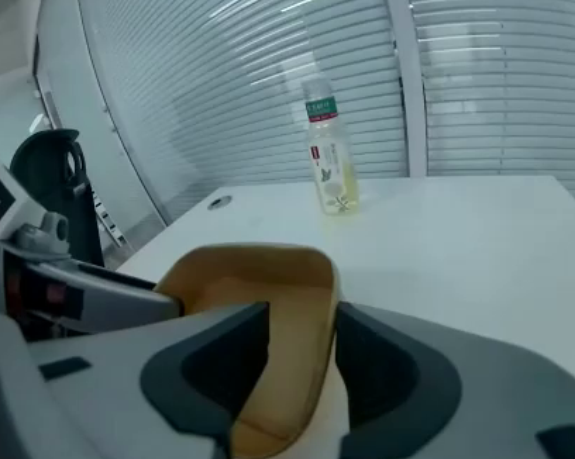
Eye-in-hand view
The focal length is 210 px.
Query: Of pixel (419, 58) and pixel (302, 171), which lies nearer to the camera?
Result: Pixel (419, 58) is in front.
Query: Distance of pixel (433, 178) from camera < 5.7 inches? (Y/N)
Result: N
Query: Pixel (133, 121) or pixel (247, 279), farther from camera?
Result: Pixel (133, 121) sits farther back.
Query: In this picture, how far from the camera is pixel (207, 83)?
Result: I'd estimate 17.6 inches.
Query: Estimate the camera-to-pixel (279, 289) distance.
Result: The camera is 5.9 inches from pixel (279, 289).
